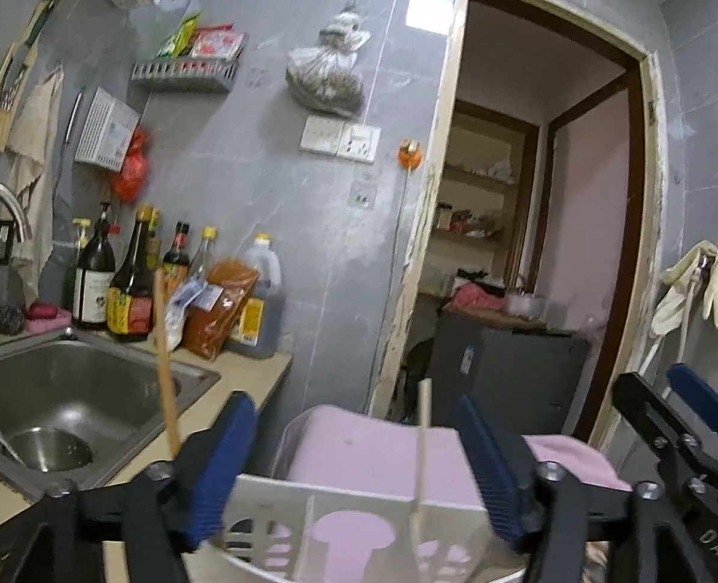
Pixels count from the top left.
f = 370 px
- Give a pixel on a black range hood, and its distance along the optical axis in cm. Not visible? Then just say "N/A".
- N/A
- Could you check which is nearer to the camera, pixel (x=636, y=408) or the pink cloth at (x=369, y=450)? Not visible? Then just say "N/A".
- Of pixel (x=636, y=408) and the pink cloth at (x=369, y=450), the one in front from the camera's view is pixel (x=636, y=408).
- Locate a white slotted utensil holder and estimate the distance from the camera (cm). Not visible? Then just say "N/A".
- (x=351, y=576), 22.8cm
